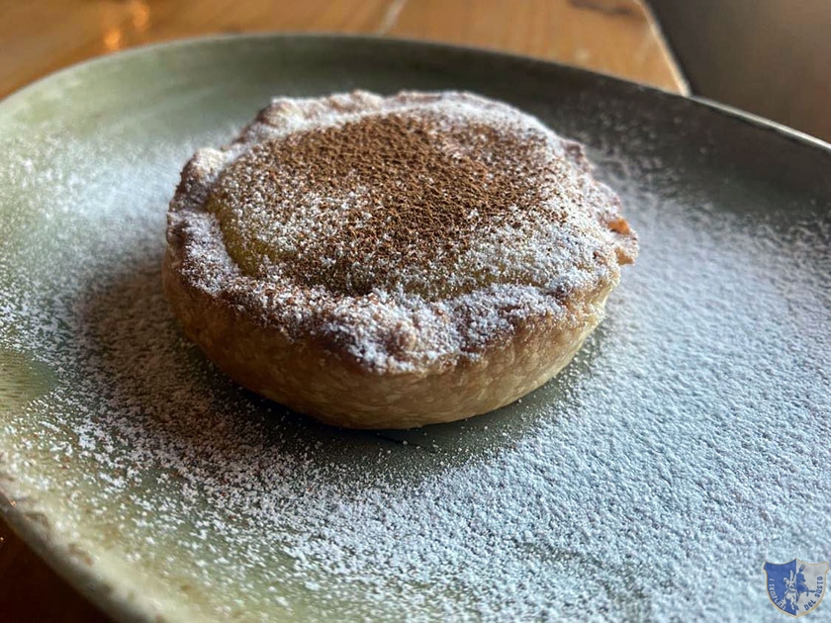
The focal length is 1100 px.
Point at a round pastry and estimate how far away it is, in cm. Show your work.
Location: (394, 254)
Edge pixels: (164, 262), (635, 250)
Apparent size = √((635 − 164)² + (262 − 250)²) = 471 px
True size ≈ 8.3 cm
Depth = focal length × true size ÷ apparent size = 1100 × 8.3 ÷ 471 = 19.4 cm
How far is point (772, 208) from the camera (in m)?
0.239
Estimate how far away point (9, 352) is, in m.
0.188
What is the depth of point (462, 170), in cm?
21.0
